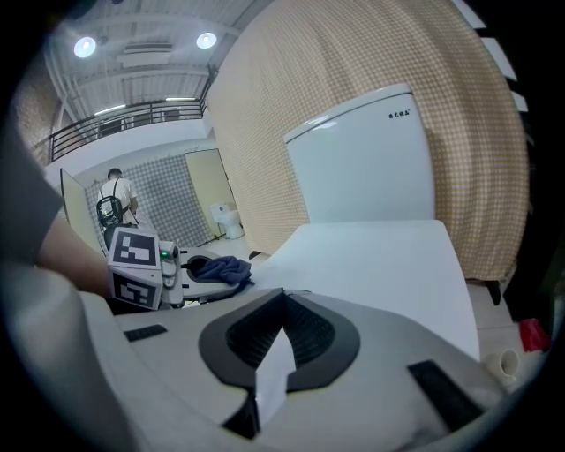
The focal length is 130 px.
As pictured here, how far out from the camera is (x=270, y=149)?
711 millimetres

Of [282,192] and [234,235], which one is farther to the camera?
[234,235]

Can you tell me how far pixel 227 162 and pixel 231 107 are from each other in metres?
0.477

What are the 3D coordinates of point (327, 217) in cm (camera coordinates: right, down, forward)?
(12.5, -1.8, 37.3)

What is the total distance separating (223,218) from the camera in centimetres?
224.1

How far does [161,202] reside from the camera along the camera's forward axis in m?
1.876

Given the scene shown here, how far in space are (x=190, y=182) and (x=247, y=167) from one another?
198.8 centimetres

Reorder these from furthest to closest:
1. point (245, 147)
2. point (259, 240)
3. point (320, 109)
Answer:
1. point (259, 240)
2. point (245, 147)
3. point (320, 109)

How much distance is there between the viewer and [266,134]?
0.693m

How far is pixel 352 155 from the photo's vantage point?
26.9 cm

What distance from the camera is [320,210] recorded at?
0.382m

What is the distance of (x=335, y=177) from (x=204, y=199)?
2650 mm

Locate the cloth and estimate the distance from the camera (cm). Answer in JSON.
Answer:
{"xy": [220, 268], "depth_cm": 20.5}

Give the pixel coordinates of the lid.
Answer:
(372, 255)

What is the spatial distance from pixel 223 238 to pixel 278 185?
2103 millimetres

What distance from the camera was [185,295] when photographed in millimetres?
149

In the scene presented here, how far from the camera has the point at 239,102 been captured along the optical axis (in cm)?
74.0

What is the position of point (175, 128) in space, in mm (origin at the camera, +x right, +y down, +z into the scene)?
(-2719, -2396, 2363)

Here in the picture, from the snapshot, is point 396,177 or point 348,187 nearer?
point 396,177
